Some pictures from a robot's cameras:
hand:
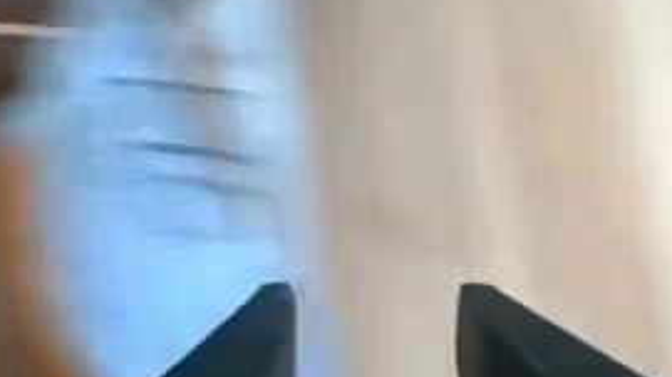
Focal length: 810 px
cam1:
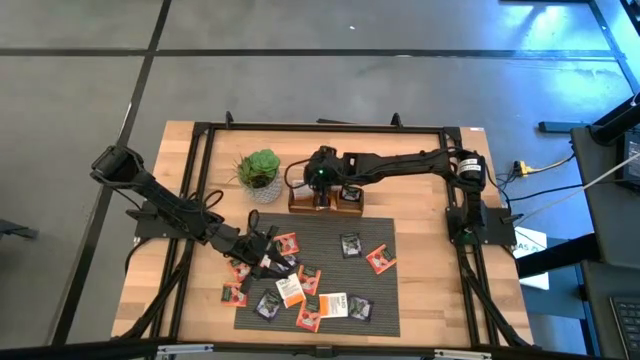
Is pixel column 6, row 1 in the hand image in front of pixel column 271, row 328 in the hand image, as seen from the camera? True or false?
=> false
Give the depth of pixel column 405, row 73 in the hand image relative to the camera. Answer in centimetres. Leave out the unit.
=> 22.4
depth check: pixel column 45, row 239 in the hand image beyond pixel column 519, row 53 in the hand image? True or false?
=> false
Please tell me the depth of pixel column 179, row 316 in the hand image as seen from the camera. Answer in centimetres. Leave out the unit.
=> 12.8
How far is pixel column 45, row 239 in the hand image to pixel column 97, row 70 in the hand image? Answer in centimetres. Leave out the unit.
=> 3.1
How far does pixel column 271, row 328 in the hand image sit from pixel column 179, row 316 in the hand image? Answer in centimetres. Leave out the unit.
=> 4.3
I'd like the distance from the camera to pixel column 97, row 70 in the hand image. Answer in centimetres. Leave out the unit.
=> 13.2
